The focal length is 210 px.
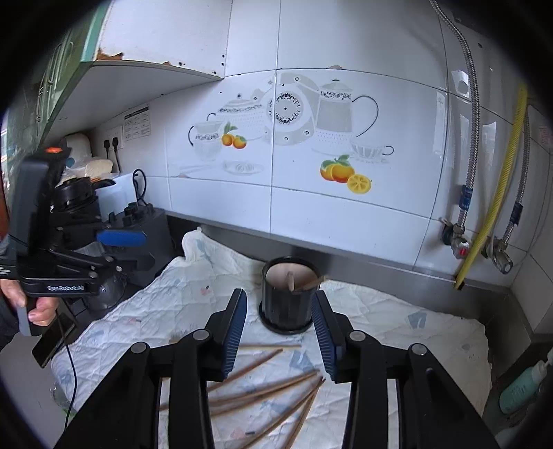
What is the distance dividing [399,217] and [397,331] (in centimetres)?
23.1

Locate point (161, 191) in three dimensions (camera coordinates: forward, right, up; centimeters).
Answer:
(57.4, -36.0, 14.3)

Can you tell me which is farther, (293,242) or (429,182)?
(293,242)

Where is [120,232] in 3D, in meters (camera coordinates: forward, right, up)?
(0.187, -0.174, 0.007)

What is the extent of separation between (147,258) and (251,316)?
0.276 m

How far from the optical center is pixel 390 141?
0.306 metres

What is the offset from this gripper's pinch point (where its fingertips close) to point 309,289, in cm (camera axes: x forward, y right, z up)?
(19.7, 4.8, -4.4)

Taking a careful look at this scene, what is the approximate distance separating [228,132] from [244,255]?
0.288m

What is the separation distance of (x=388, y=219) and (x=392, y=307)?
0.183 metres

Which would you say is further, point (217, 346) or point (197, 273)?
point (197, 273)

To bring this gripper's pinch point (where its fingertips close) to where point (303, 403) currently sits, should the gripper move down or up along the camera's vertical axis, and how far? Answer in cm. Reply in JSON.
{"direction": "down", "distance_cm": 20.9}

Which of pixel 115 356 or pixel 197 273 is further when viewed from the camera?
pixel 197 273

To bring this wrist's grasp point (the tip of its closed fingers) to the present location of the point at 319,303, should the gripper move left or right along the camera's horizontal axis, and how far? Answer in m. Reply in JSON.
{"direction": "right", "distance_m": 0.020}

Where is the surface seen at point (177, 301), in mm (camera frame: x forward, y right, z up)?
(414, -222, -140)

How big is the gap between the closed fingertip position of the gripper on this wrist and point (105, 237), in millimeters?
196

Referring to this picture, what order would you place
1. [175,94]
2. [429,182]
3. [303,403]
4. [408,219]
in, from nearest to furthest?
[303,403], [429,182], [408,219], [175,94]

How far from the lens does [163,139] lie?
1.597ft

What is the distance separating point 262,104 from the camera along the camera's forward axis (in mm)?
360

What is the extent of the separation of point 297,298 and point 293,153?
266 mm

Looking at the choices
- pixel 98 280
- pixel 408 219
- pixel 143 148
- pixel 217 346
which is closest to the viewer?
pixel 217 346

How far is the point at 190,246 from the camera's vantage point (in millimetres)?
515

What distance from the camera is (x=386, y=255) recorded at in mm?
398

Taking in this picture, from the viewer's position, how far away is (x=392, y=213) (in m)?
0.360

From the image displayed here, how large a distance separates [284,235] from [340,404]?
14.16 inches

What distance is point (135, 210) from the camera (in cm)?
43.6

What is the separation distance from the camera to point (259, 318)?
1.302 feet

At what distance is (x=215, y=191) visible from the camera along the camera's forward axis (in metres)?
0.495
